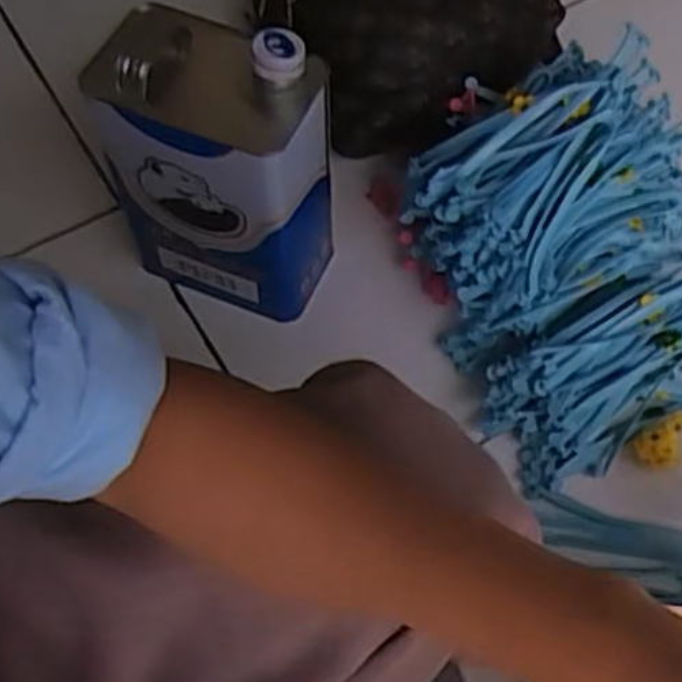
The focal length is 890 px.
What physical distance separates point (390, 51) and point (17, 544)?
1.923 feet

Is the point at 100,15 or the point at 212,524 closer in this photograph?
the point at 212,524

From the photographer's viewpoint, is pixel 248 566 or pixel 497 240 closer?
pixel 248 566

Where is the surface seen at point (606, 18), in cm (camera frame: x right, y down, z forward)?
(30.5, -37.1, 101.8)

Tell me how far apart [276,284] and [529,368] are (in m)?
0.237

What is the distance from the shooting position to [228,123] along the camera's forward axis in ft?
2.192

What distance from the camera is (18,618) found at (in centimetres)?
41.5

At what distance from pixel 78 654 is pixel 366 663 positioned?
0.138 metres

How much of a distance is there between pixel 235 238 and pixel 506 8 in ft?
1.138

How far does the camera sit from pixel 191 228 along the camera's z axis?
2.444ft

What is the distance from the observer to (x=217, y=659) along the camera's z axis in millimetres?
388

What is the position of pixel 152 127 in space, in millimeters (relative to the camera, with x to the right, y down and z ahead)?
(-136, -154, 651)

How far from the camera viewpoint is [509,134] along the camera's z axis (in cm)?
73.7

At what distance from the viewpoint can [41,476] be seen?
0.983 feet

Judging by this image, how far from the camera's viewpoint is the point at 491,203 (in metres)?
0.741

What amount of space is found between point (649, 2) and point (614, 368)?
0.523 metres

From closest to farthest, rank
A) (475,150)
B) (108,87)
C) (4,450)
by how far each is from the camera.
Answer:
(4,450) → (108,87) → (475,150)

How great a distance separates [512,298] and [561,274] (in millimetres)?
52

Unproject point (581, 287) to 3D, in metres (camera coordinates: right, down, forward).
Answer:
(0.211, -0.047, 0.774)

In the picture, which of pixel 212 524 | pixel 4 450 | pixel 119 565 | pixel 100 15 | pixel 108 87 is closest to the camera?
pixel 4 450

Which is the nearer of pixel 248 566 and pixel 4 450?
pixel 4 450

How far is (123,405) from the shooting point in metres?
0.310

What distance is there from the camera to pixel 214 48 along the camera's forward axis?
67.2cm
